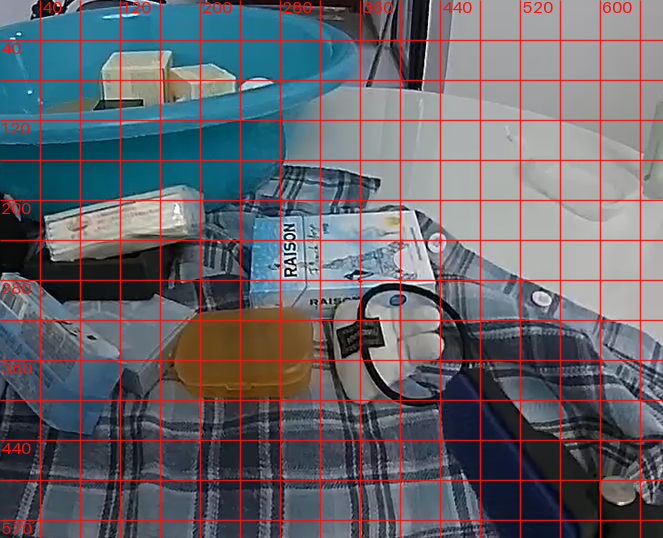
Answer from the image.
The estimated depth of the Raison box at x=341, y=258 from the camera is 270mm.
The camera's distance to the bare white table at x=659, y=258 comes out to 369mm.
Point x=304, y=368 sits 233mm from the camera.
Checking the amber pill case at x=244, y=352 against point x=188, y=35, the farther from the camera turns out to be point x=188, y=35.
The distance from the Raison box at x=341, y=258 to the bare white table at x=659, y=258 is 269mm.
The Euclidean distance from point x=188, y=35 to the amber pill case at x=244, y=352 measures 377mm.
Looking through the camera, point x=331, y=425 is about 227mm away.
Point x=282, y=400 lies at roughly 235mm from the camera.
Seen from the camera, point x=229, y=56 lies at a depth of 482mm.
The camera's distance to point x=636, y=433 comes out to 206mm.
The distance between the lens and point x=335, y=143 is 470mm.
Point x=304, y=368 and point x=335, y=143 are 281mm apart.
